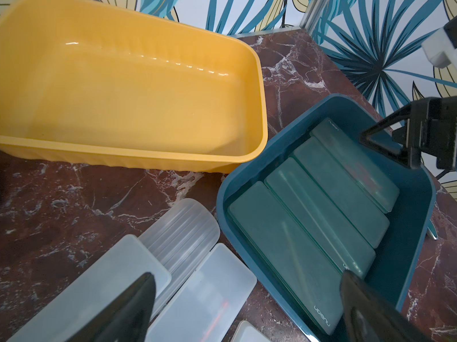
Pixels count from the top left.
[request] Would a gripper entering from the right border of the photo reach the empty yellow tub at column 121, row 104 sooner than one entering from the left border?
[reply] no
[request] Would turning the camera to the right make the empty yellow tub at column 121, row 104 drift toward the edge of the frame?
[reply] yes
